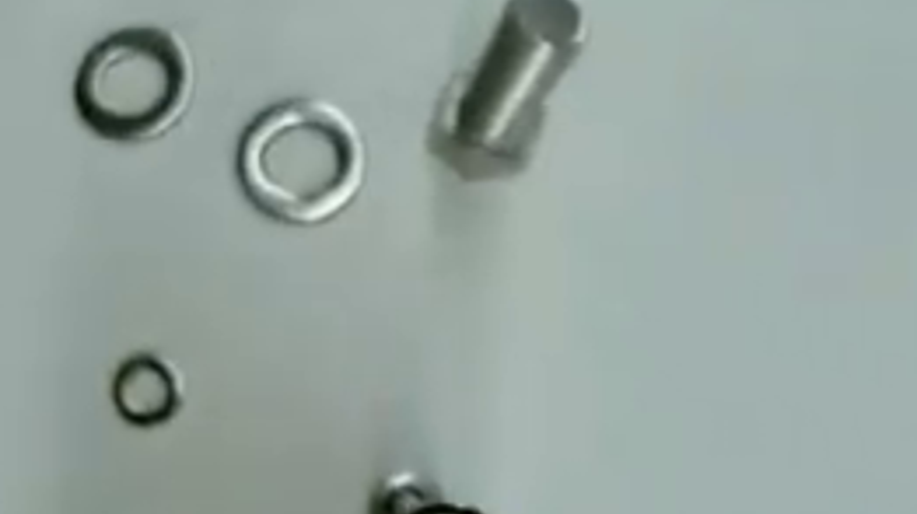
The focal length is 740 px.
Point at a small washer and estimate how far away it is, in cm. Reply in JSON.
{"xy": [292, 117], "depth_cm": 20.7}
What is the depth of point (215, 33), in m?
0.212
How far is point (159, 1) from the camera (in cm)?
21.3
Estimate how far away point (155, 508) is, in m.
0.172
